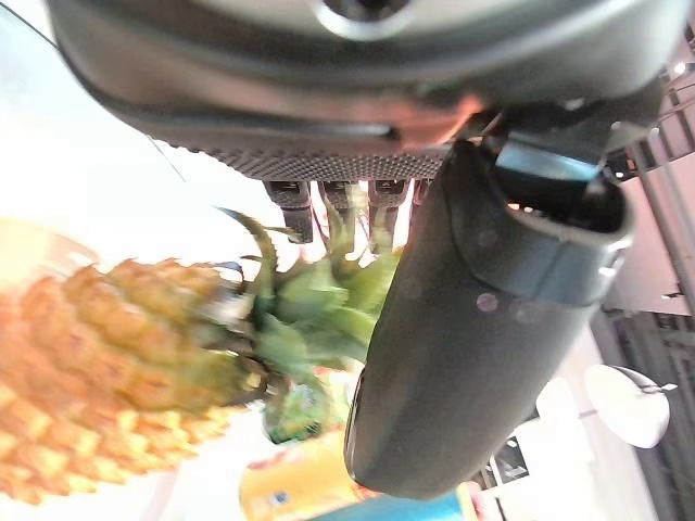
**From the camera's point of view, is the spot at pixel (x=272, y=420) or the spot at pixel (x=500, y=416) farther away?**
the spot at pixel (x=272, y=420)

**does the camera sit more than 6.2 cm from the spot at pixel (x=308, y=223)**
yes

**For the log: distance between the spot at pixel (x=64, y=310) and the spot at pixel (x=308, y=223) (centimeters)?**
10.2 cm

